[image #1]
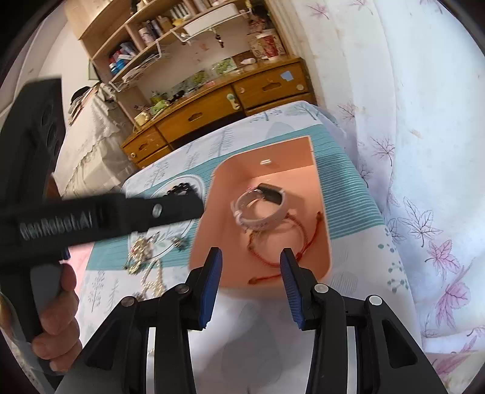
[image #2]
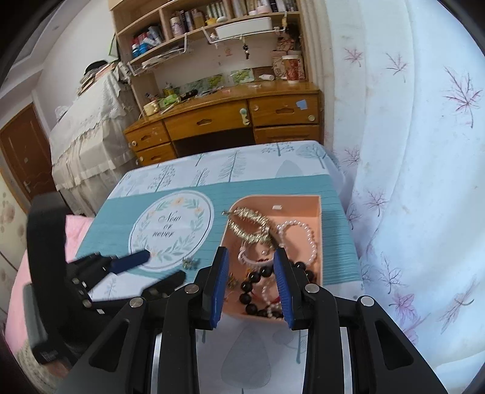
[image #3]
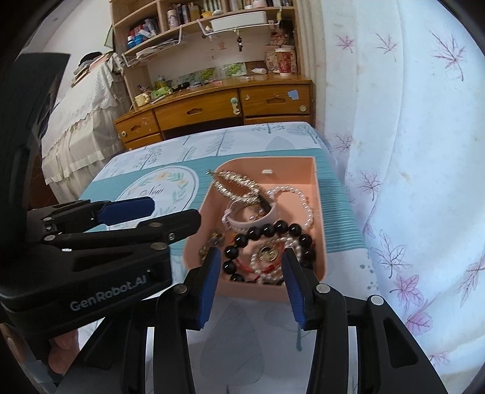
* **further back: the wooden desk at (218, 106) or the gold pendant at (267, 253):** The wooden desk.
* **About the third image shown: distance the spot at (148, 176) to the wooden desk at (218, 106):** 25 inches.
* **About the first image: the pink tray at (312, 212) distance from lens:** 7 inches.
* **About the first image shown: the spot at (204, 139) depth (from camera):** 18 inches.
